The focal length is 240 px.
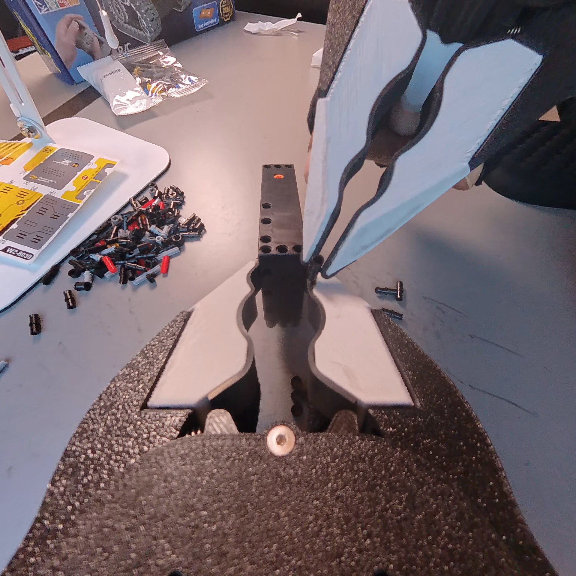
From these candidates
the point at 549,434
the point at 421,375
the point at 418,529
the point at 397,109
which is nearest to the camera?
the point at 418,529

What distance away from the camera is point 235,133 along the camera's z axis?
291mm

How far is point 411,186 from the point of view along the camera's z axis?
3.50 inches

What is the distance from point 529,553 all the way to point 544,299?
0.747ft

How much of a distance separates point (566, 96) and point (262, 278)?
131 mm

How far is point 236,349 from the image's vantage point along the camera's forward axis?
7.9 centimetres

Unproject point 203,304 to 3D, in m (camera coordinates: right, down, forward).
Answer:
(-0.034, 0.007, 0.099)

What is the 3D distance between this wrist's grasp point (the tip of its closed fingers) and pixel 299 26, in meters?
0.55

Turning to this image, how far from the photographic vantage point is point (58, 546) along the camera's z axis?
40 millimetres

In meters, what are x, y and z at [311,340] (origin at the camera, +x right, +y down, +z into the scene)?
(0.017, 0.038, 0.176)

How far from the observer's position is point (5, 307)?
0.597 ft

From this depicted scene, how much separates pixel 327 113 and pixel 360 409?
0.10 meters

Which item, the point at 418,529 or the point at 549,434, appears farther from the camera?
the point at 549,434

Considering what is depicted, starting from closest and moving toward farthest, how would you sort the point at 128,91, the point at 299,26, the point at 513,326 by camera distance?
the point at 513,326, the point at 128,91, the point at 299,26

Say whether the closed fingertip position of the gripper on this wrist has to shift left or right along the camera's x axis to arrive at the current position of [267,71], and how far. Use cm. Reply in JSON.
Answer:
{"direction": "left", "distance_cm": 3.1}

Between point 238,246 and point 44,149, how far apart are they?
23.6cm

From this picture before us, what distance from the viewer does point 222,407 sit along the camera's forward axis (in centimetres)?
6.6

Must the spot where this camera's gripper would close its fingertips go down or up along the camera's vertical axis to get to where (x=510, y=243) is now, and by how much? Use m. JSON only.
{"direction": "up", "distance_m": 0.026}

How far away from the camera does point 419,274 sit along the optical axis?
0.20 m

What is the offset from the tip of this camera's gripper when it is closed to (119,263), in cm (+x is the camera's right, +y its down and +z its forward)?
(-13.6, -0.5, 4.3)

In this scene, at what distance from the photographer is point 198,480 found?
46mm

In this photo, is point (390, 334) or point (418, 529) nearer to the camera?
point (418, 529)

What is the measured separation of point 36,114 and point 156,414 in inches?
13.55

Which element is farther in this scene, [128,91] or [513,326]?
[128,91]

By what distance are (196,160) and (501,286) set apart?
31.7 centimetres

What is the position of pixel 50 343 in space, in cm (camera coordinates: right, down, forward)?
(-16.9, 3.9, 17.2)

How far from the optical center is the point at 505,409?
0.16 m
